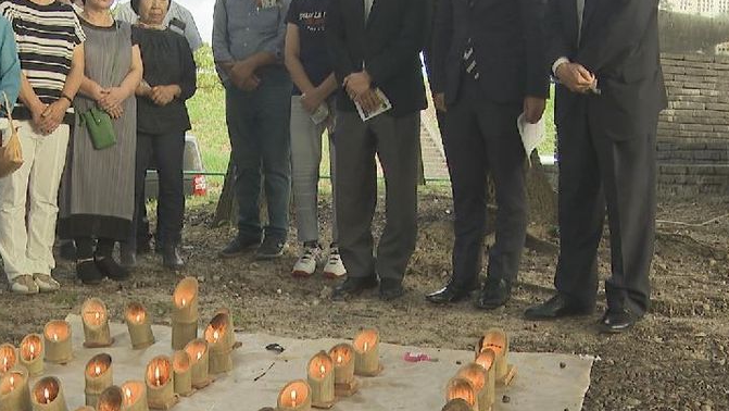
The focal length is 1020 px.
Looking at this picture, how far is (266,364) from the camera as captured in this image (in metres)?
4.20

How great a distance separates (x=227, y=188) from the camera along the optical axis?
858cm

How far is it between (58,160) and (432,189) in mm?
5314

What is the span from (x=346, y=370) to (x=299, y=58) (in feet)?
8.50

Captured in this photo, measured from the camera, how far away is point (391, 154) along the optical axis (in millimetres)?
5531

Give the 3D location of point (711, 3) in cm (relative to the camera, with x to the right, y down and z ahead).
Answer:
(371, -217, 1126)

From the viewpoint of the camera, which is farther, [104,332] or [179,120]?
[179,120]

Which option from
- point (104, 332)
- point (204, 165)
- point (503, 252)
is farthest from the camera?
point (204, 165)

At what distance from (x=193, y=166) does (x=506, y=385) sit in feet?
29.2

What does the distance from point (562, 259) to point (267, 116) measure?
2303 mm

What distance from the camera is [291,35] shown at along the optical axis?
232 inches

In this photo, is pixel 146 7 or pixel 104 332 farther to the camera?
pixel 146 7

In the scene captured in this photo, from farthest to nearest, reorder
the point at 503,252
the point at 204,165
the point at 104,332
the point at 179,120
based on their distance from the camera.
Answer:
the point at 204,165, the point at 179,120, the point at 503,252, the point at 104,332

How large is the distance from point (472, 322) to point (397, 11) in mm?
1695

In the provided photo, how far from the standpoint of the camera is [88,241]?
5926 millimetres

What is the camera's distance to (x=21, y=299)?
547cm

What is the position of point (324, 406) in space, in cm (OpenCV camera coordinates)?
(-14, 71, 364)

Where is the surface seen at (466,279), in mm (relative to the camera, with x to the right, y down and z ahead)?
(542, 397, 5513)

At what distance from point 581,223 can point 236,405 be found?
83.3 inches

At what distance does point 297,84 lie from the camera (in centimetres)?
589

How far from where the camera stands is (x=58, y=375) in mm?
4064

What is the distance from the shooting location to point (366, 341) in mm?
4052
